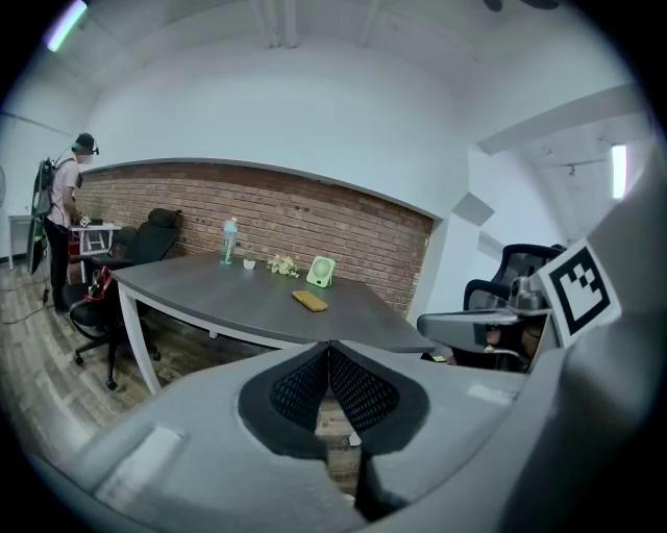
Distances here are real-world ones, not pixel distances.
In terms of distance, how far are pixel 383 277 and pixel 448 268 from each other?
22.35 inches

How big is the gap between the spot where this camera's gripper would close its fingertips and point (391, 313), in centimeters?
68.2

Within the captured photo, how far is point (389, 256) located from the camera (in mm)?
1271

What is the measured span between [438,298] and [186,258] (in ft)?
5.985

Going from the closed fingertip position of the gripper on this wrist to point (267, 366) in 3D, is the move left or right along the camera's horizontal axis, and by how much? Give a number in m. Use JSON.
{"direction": "left", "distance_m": 0.042}

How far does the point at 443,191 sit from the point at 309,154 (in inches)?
43.68

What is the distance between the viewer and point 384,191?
1.040 metres

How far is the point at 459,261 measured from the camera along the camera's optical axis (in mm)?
1142

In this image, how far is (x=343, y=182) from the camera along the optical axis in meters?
1.032

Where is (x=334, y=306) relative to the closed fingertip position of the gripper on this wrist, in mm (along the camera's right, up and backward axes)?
(-1, -125, -542)

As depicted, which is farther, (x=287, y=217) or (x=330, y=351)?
(x=287, y=217)

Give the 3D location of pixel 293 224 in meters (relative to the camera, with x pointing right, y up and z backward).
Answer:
(-0.295, 0.305, -1.147)

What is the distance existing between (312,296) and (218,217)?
1.051 metres

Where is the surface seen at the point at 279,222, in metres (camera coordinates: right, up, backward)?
(-0.397, 0.321, -1.133)

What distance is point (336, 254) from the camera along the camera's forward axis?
4.000ft

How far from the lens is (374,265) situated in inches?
49.96

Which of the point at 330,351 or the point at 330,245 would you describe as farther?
the point at 330,245

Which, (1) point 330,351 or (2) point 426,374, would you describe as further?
(1) point 330,351

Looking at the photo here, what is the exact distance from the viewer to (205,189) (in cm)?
101.4

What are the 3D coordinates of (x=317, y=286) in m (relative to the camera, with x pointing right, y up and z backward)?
(-0.085, -0.126, -0.878)

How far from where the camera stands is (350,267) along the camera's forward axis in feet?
4.090

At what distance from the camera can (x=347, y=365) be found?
0.083m

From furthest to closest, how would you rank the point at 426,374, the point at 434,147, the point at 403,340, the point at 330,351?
the point at 434,147, the point at 403,340, the point at 330,351, the point at 426,374

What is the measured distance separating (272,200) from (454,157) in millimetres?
1650

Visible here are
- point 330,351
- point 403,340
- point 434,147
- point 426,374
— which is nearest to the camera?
point 426,374

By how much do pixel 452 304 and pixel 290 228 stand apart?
1.539 meters

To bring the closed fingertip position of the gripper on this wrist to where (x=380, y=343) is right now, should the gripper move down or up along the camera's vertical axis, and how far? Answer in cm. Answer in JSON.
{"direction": "down", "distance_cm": 19.1}
